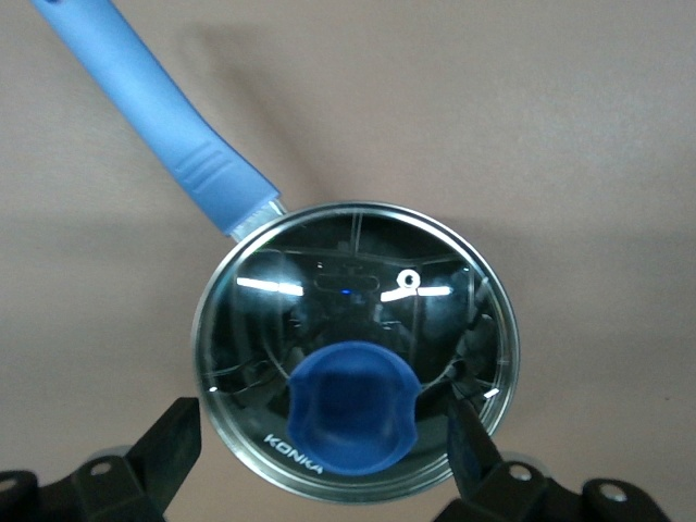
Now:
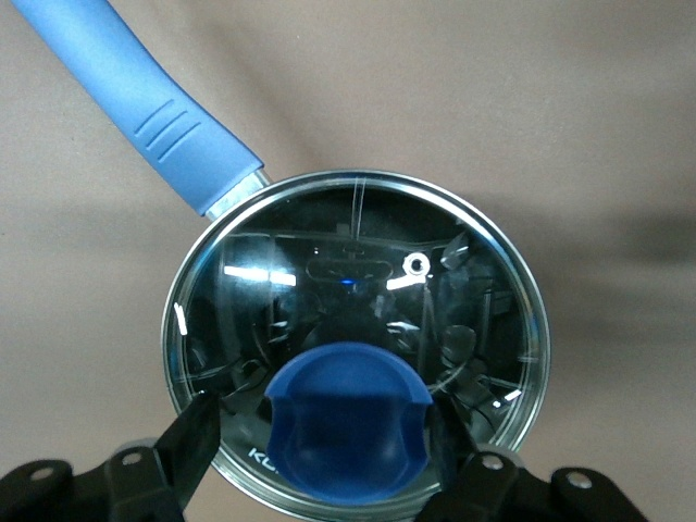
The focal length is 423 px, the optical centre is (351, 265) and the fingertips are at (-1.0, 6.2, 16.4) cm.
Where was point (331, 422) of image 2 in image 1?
[339, 406]
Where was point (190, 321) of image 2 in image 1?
[218, 325]
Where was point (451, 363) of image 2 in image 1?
[437, 361]
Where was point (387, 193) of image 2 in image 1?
[384, 219]
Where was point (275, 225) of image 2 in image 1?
[286, 243]
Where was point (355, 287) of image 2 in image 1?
[358, 298]
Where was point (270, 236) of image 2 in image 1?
[280, 252]
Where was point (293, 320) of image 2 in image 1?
[305, 324]
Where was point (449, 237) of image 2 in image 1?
[437, 254]
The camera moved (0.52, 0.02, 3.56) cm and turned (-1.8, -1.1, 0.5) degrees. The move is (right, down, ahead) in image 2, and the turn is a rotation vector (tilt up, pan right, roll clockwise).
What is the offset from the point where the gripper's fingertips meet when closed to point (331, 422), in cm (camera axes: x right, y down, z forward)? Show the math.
Same point in image 1: (339, 406)
Lens distortion: small
Corrected for the turn = (339, 406) rotated by (1.8, 1.1, -0.5) degrees = (348, 391)
Disparity in y = 391 - 422 = -31 px
Pixels from centre = 391 - 265 = 126 px
Depth = (focal length * move down - pixels from centre * move ahead) / disparity = (423 * 0.02 - 126 * 3.56) / (-31) = (8.46 - 448.56) / (-31) = -440.1 / (-31) = 14.2 cm
Right of the camera = (x - centre x) * depth / focal length = (331 - 351) * 14.2 / 423 = -0.7 cm
Down from the camera = (y - centre y) * depth / focal length = (422 - 265) * 14.2 / 423 = 5.3 cm
Offset = (right, down, depth) - fingertips = (-0.7, 5.3, 14.2) - (-1.0, 6.2, 16.4) = (0.3, -0.9, -2.2) cm
If I closed now, would that point be between the fingertips? maybe
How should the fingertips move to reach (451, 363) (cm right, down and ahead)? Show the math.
Same point in image 1: (437, 361)
Lens distortion: small
Corrected for the turn = (437, 361) rotated by (1.8, 1.1, -0.5) degrees = (446, 347)
Disparity in y = 347 - 363 = -16 px
Pixels from centre = 347 - 265 = 82 px
Depth = (focal length * move down - pixels from centre * move ahead) / disparity = (423 * 0.02 - 82 * 3.56) / (-16) = (8.46 - 291.92) / (-16) = -283.46 / (-16) = 17.7 cm
Right of the camera = (x - centre x) * depth / focal length = (451 - 351) * 17.7 / 423 = 4.2 cm
Down from the camera = (y - centre y) * depth / focal length = (363 - 265) * 17.7 / 423 = 4.1 cm
Offset = (right, down, depth) - fingertips = (4.2, 4.1, 17.7) - (-1.0, 6.2, 16.4) = (5.2, -2.1, 1.3) cm
If I closed now, would that point be between the fingertips? no
